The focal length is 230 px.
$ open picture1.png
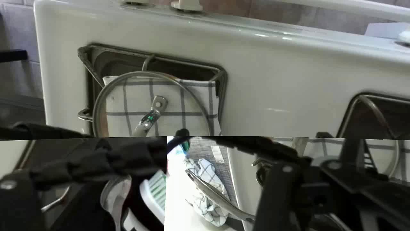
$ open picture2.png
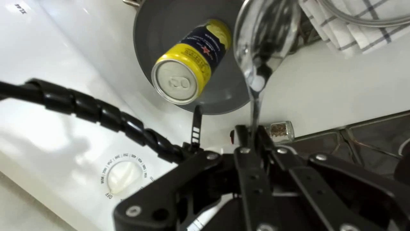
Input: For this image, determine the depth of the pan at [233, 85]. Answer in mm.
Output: ~378 millimeters
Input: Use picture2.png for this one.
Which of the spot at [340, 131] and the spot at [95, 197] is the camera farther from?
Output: the spot at [340, 131]
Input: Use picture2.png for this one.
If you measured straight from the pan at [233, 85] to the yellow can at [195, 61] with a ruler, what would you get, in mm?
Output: ~146 millimeters
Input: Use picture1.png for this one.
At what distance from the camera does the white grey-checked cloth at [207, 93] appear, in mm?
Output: ~338 millimeters
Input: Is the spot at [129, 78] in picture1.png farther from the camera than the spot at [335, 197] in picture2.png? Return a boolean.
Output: true
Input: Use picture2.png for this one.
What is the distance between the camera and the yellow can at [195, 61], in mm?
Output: ~243 millimeters
